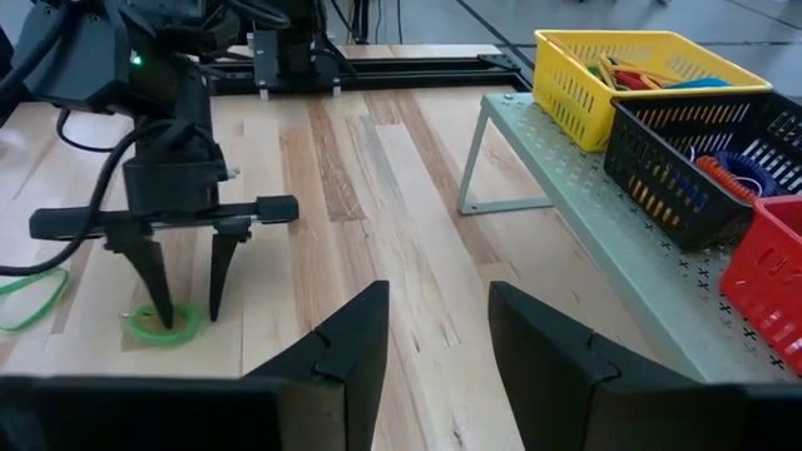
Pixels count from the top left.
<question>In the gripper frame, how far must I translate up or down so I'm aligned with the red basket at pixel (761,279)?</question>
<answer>Down by 0.040 m.</answer>
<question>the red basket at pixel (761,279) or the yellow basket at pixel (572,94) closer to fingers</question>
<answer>The red basket.</answer>
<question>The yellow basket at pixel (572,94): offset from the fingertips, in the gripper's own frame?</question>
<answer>Right by 0.122 m, up by 0.042 m, forward by 0.237 m.</answer>
